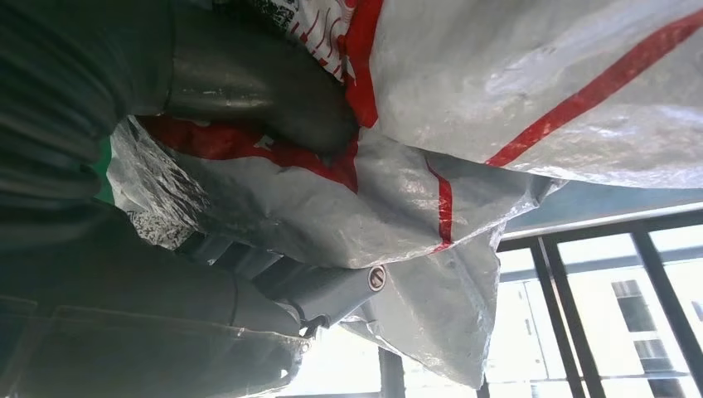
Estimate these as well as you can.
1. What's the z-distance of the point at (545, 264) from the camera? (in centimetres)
197.8 centimetres
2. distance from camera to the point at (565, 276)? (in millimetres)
1925 millimetres
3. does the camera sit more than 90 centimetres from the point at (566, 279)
yes
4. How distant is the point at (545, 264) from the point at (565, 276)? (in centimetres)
11.6 centimetres
